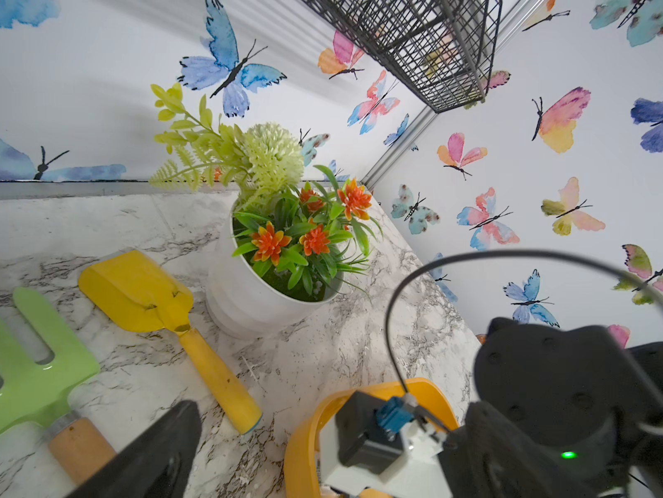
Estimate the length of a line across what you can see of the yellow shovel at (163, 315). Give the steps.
Physical size ≈ 17.2 cm
Endpoints: (101, 261), (245, 388)
Size in pixels = √((245 − 101)² + (388 − 261)²) = 192 px
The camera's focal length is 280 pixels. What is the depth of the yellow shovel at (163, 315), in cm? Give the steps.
Distance = focal length × physical size ÷ size in pixels = 280 × 17.2 ÷ 192 = 25.1 cm
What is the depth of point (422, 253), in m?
0.846
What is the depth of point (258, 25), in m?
0.311
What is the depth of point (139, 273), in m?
0.265
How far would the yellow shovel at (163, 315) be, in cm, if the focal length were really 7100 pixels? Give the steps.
Distance = focal length × physical size ÷ size in pixels = 7100 × 17.2 ÷ 192 = 636.0 cm
